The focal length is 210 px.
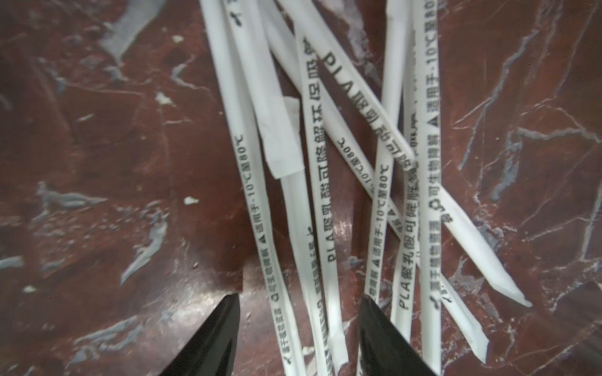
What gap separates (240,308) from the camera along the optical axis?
0.108 metres

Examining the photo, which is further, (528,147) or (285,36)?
(528,147)

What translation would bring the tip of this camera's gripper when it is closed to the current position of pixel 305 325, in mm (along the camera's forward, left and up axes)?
(22, -4, -22)

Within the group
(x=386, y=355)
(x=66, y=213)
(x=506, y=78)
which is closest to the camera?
(x=386, y=355)

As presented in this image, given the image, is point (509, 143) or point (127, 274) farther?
point (509, 143)

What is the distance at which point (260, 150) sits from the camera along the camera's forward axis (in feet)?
0.310

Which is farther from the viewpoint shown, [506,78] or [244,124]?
[506,78]

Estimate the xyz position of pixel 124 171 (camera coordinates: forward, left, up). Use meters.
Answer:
(0.087, 0.071, 0.005)

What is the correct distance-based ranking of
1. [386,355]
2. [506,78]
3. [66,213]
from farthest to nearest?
[506,78] > [66,213] > [386,355]

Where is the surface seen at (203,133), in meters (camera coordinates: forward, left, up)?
(0.090, 0.040, 0.020)

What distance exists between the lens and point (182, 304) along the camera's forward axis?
101 millimetres

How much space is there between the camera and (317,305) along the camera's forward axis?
0.351 feet

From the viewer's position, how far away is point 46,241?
0.087 m

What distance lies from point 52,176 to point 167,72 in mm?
59

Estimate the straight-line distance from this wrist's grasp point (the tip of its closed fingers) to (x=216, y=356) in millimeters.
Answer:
37

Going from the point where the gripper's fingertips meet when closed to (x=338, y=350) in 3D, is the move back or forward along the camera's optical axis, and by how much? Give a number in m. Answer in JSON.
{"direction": "forward", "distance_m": 0.025}

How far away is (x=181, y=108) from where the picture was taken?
87mm

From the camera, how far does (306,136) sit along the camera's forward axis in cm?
9.6

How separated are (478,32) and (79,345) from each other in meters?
0.234

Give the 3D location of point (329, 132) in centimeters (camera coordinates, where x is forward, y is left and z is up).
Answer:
(9.6, -1.5, 2.3)

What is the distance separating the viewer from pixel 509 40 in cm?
10.6

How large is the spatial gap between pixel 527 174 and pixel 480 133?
43 mm

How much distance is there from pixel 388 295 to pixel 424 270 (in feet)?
0.150

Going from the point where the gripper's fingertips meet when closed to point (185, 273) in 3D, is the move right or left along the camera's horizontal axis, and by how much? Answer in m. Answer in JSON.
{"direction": "left", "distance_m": 0.053}

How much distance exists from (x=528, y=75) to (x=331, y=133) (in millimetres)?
113

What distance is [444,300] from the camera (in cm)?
12.3

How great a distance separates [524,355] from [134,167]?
0.273 metres
